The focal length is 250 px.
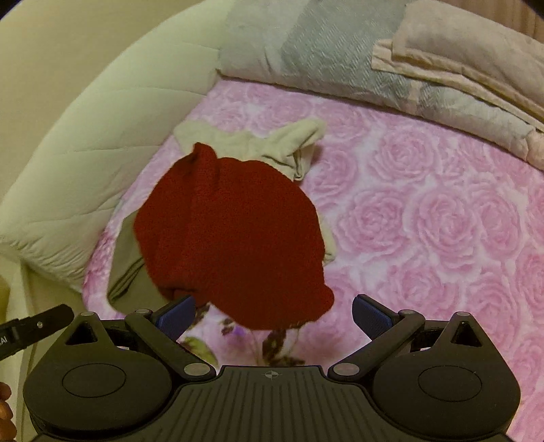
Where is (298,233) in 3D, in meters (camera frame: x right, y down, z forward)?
(0.039, -0.003, 0.349)

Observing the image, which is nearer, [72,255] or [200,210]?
[200,210]

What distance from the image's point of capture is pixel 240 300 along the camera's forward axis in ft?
1.158

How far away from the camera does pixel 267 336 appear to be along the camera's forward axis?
0.347 m

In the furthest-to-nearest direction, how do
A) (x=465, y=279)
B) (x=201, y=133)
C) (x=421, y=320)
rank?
(x=201, y=133), (x=465, y=279), (x=421, y=320)

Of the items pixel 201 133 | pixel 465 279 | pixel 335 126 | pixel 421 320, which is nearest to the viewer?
pixel 421 320

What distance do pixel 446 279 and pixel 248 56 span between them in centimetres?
64.6

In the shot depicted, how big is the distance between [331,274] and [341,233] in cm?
6.8

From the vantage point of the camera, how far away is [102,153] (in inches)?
21.66

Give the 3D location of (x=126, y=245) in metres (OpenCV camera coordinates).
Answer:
(-0.292, 0.021, 0.461)

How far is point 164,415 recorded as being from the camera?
0.040 metres

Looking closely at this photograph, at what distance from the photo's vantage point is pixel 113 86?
0.517 meters

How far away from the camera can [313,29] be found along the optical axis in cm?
45.2

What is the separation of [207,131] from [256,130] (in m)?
0.140

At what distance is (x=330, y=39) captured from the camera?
0.427 metres

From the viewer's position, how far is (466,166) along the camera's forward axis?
35.5 centimetres

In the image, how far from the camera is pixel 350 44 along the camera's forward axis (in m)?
0.399

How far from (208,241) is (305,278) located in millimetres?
145

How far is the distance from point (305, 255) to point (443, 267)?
209 millimetres

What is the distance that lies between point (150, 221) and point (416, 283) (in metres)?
0.460

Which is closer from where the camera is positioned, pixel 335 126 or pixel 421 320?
pixel 421 320

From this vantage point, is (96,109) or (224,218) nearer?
(224,218)

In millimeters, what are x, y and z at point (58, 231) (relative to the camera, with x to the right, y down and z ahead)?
(-563, -11, 506)
